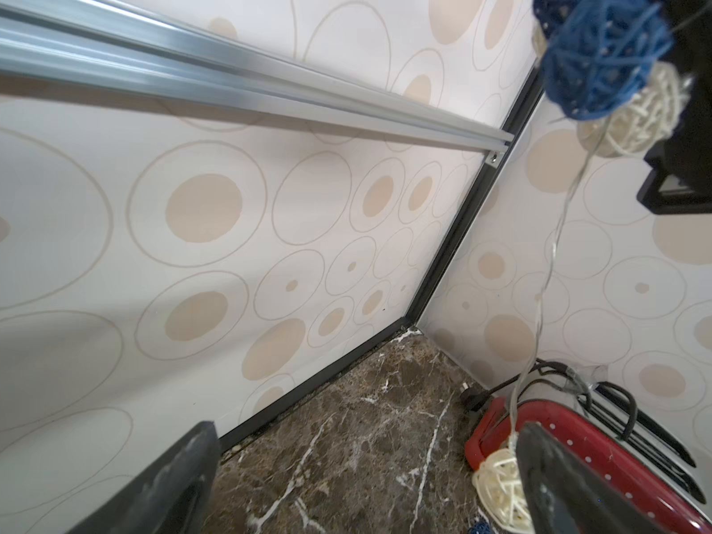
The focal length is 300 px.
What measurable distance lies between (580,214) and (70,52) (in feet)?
2.167

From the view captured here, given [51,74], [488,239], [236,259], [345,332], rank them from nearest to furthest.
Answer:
[51,74] < [236,259] < [345,332] < [488,239]

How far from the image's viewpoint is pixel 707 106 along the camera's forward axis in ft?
0.316

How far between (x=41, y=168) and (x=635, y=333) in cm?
75.9

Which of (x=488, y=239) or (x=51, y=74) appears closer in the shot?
(x=51, y=74)

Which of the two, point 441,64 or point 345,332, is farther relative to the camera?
point 345,332

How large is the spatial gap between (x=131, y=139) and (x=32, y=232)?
0.235ft

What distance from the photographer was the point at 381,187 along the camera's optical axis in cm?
39.5

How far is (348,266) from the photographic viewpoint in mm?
453

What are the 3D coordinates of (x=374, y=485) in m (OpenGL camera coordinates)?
(0.028, -0.291, -0.425)

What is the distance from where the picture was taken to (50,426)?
250 millimetres

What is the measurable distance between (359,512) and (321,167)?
408mm

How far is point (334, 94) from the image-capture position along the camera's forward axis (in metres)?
0.218

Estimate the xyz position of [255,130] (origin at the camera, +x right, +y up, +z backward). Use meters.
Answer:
(-0.076, 0.097, -0.230)

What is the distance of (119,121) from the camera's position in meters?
0.172

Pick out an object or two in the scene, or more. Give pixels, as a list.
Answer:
- hanging cream ball (496, 486)

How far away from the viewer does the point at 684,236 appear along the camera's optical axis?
444mm

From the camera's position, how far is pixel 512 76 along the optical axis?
1.565ft
